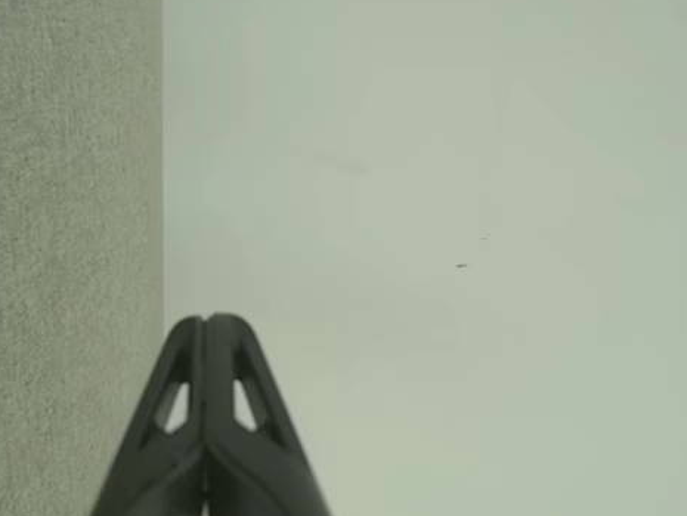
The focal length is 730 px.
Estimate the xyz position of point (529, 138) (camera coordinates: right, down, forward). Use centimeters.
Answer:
(7.7, -5.1, 33.2)

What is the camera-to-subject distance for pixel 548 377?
1.162ft

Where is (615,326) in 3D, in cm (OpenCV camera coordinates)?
(11.8, 3.1, 35.1)

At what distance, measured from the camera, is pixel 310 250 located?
13.15 inches

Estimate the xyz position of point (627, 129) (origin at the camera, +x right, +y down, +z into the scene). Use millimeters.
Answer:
(116, -54, 334)

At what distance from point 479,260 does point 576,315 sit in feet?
0.164

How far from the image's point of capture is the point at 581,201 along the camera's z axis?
339 millimetres

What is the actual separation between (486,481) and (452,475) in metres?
0.016

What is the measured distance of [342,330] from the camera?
1.123 feet

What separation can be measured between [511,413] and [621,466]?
0.058 meters

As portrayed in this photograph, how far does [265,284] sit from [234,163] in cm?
5.8

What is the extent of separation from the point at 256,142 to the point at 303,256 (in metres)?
0.056

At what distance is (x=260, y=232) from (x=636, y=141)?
163 millimetres

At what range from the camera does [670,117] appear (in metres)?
0.334

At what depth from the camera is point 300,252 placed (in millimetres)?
334

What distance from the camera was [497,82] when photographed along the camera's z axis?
12.83 inches

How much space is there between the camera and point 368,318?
34.2cm

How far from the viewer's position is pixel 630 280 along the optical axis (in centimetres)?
34.7
